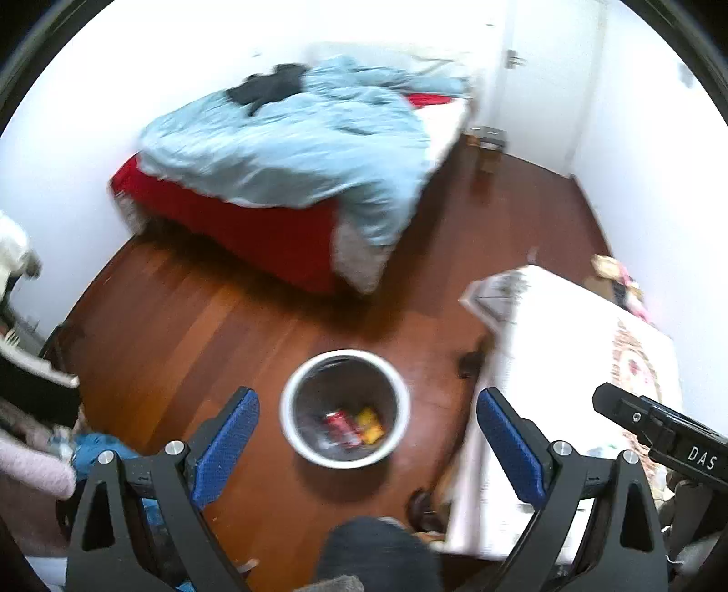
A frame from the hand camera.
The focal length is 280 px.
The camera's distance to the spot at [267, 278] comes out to 106 cm.
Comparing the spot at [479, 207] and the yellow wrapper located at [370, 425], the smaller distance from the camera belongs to the yellow wrapper located at [370, 425].
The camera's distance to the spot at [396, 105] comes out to 92 cm.
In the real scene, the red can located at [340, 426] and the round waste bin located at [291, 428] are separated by 20 cm, point to point.
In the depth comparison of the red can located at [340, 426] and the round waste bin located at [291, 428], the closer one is the round waste bin.
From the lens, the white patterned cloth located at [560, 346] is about 41 cm away.
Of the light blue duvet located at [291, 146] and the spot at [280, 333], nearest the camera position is the light blue duvet located at [291, 146].
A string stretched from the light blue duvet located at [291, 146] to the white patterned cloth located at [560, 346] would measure 73 cm.
